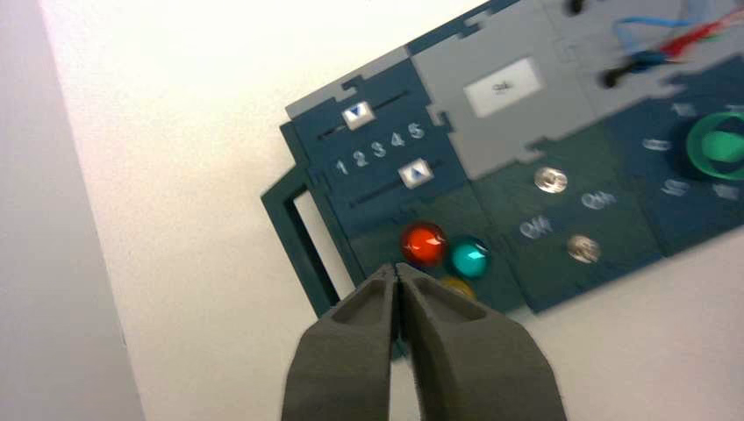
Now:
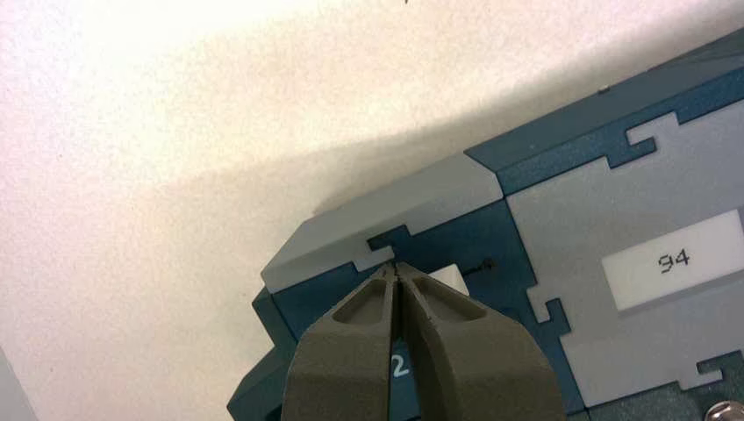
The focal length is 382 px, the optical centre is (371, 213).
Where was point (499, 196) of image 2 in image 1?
[407, 56]
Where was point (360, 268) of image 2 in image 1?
[338, 100]
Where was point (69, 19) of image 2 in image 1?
[179, 17]
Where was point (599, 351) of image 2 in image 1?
[471, 142]
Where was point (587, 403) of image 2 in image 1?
[470, 178]
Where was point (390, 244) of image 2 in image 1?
[354, 85]
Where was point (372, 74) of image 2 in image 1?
[352, 38]
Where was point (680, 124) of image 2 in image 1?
[489, 15]
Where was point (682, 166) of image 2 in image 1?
[495, 36]
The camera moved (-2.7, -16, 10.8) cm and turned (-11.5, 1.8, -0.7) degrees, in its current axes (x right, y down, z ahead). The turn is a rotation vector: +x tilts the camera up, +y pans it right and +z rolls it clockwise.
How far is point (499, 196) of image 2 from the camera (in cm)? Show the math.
In image 1: (407, 56)
Lens distortion: small
Without the rotation = (407, 56) rotated by (11.5, -1.8, 0.7) degrees = (401, -42)
Parallax in y = -42 - 196 = -238 px
Pixels from centre = -42 - 213 = -255 px
Depth = (focal length · move down - pixels from centre · move ahead) / parallax = (382 · (-16) - (-255) · 10.8) / (-238) = (-6112 - (-2754)) / (-238) = -3358 / (-238) = 14.1 cm
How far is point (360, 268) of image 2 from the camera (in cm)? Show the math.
In image 1: (338, 100)
Lens distortion: small
Without the rotation = (338, 100) rotated by (11.5, -1.8, 0.7) degrees = (324, 9)
Parallax in y = 9 - 268 = -259 px
Pixels from centre = 9 - 213 = -204 px
Depth = (focal length · move down - pixels from centre · move ahead) / parallax = (382 · (-16) - (-204) · 10.8) / (-259) = (-6112 - (-2203.2)) / (-259) = -3908.8 / (-259) = 15.1 cm
